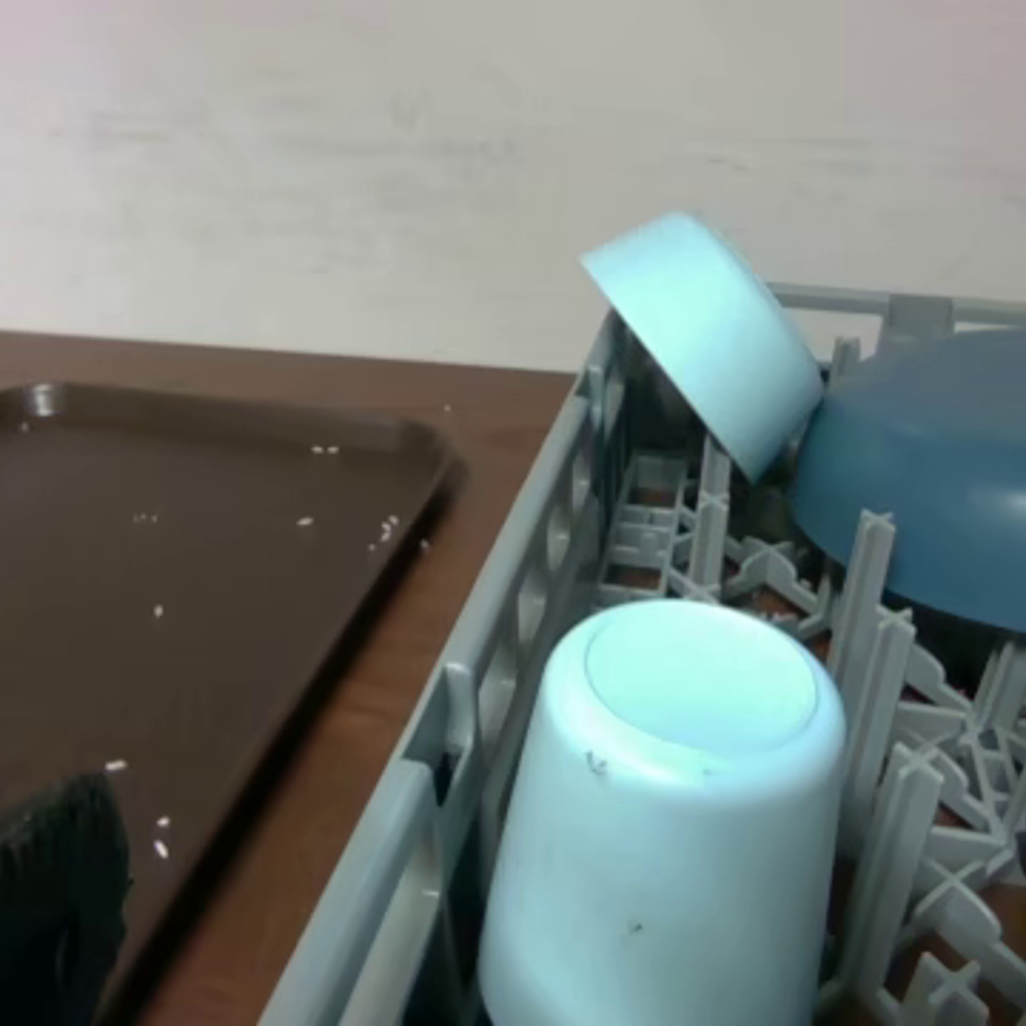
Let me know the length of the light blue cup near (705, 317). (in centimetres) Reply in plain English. In real life, the light blue cup near (705, 317) is about 9.8 cm long.
